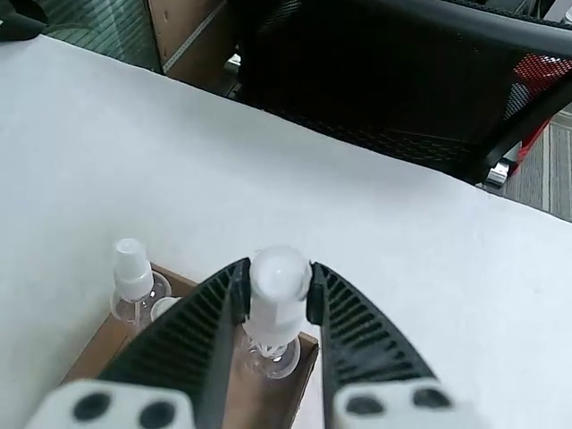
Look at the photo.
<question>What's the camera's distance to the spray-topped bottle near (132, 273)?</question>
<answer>~23.9cm.</answer>
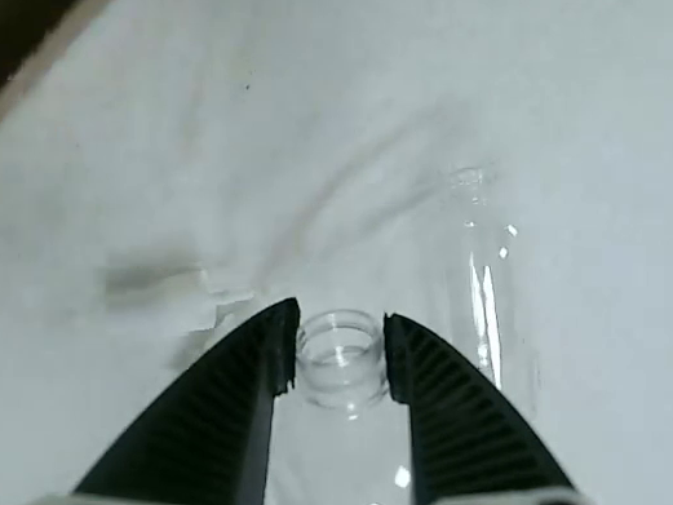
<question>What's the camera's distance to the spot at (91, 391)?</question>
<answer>~24.3cm.</answer>
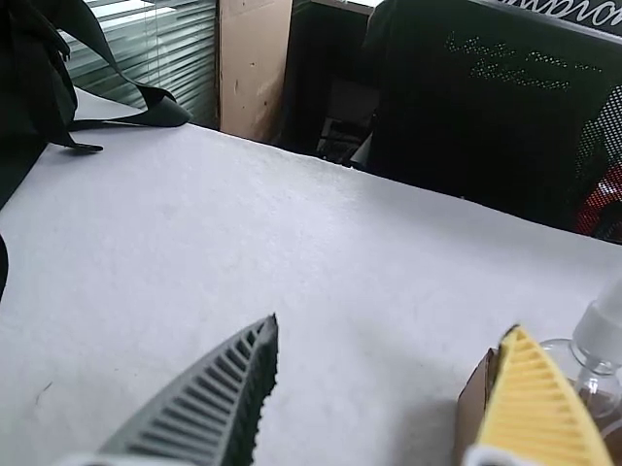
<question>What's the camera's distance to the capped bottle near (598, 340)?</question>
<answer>~17.6cm.</answer>
